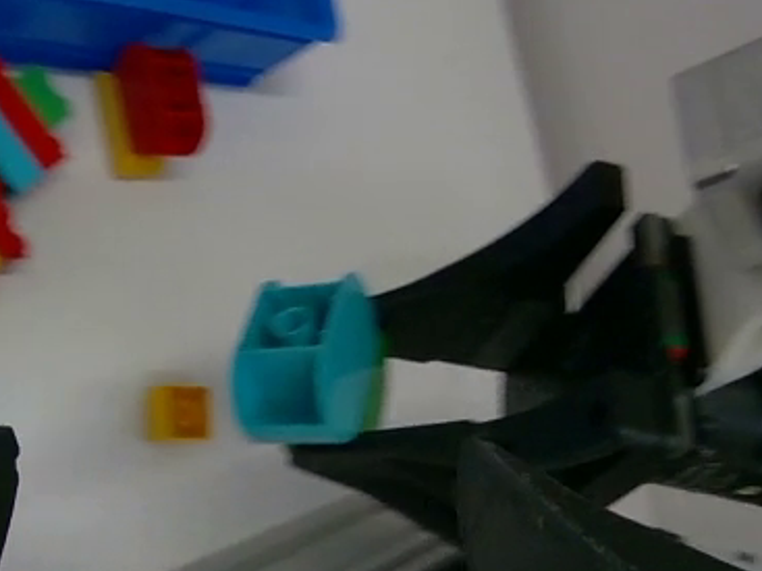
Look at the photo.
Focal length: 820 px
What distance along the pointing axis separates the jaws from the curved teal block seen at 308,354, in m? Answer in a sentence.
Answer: Ignoring sideways offset, the curved teal block seen at 308,354 is ahead of the fingertips along the approach axis by 0.082m.
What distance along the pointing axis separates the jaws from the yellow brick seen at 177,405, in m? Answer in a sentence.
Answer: Ignoring sideways offset, the yellow brick seen at 177,405 is ahead of the fingertips along the approach axis by 0.191m.
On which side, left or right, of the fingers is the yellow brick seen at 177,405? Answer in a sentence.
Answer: With the gripper as reference, the yellow brick seen at 177,405 sits to the left.
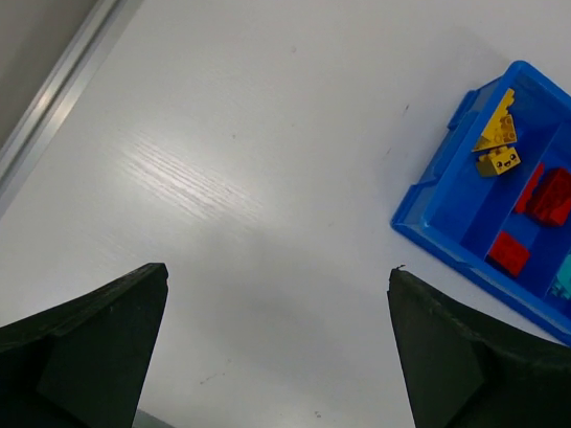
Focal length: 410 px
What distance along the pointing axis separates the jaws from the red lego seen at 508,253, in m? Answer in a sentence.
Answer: Ignoring sideways offset, the red lego seen at 508,253 is ahead of the fingertips along the approach axis by 0.182m.
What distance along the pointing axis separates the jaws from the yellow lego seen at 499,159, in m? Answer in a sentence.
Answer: Ignoring sideways offset, the yellow lego seen at 499,159 is ahead of the fingertips along the approach axis by 0.265m.
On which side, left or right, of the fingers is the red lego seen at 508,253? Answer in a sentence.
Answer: With the gripper as reference, the red lego seen at 508,253 sits to the right.
